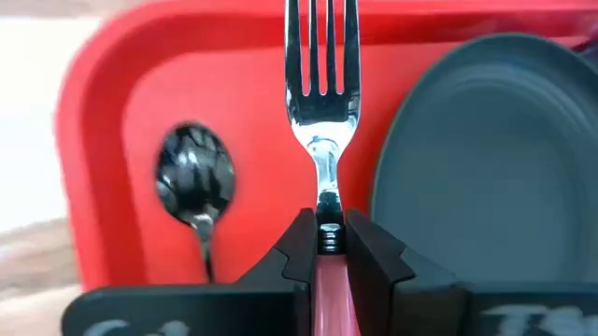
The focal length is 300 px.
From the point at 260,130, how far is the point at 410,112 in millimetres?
96

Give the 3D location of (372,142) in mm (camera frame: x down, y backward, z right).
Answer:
(-20, -205, 48)

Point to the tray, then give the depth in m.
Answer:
(103, 112), 0.148 m

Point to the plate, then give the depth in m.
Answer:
(494,168), 0.230 m

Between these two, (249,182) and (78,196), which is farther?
(249,182)

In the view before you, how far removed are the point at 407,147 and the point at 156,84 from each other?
160 mm

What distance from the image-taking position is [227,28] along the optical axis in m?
0.165

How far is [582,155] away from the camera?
0.776ft

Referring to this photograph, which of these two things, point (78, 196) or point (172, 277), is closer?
point (78, 196)

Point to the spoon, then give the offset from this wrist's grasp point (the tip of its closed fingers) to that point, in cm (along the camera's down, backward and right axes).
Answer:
[193, 183], offset (-1.3, -4.8, -6.7)

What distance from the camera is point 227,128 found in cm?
17.7

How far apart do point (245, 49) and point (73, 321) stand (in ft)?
0.558

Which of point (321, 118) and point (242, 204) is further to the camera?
point (242, 204)

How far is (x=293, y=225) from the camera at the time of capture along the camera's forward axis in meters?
0.092

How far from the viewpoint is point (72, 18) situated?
156 mm

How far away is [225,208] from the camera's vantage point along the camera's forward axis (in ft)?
0.551

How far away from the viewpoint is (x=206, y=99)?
0.572 ft

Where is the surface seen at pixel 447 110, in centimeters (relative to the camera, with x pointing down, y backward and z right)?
(-4.3, -21.4, 10.3)

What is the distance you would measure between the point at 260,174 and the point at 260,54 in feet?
0.240

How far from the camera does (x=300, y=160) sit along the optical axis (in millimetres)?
191

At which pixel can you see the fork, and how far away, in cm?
(323,103), 10.5 cm
